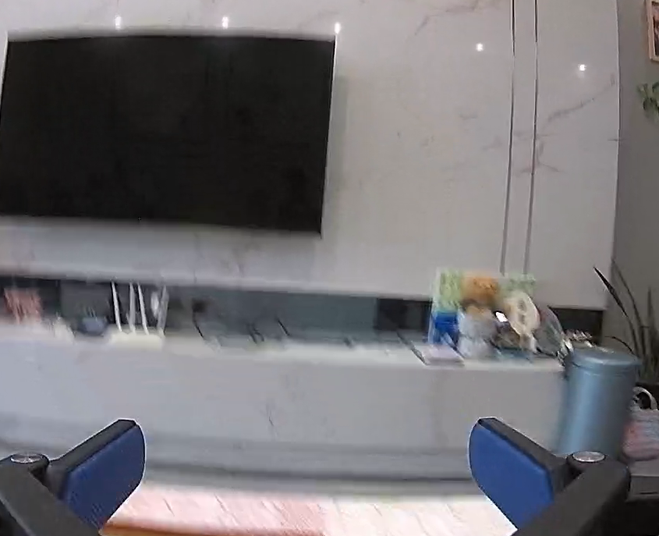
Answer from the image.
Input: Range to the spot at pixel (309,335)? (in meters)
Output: roughly 2.083 m
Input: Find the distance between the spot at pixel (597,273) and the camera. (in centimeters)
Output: roughly 214.5 cm
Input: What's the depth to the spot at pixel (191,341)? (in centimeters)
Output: roughly 190.9 cm
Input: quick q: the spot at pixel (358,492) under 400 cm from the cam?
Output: yes
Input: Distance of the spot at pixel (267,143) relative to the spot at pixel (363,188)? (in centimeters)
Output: roughly 37.3 cm
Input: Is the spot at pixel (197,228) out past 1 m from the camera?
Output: yes
